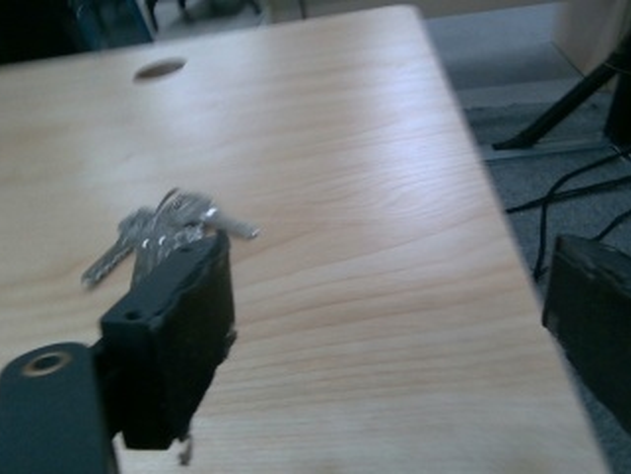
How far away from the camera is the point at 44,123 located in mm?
363

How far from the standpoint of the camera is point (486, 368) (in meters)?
0.13

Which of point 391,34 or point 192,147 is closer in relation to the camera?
point 192,147

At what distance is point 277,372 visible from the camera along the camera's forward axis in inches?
5.86

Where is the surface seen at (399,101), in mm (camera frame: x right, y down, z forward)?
(56, -90, 281)

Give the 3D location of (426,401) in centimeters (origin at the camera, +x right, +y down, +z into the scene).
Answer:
(3.5, 5.1, 13.0)

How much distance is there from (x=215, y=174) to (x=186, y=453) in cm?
15.9

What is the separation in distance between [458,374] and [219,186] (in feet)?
0.54

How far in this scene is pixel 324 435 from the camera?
0.13 m

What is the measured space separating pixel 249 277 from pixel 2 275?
0.13m

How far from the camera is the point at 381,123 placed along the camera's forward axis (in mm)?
264

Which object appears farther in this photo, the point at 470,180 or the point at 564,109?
the point at 564,109

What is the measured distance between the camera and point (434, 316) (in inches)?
5.98

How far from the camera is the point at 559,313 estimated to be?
0.283 feet

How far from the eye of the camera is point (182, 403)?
0.244ft

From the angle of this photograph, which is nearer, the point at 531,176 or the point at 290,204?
the point at 290,204

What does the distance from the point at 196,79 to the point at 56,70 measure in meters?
0.20

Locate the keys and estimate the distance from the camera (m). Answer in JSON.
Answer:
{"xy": [166, 230], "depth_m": 0.220}
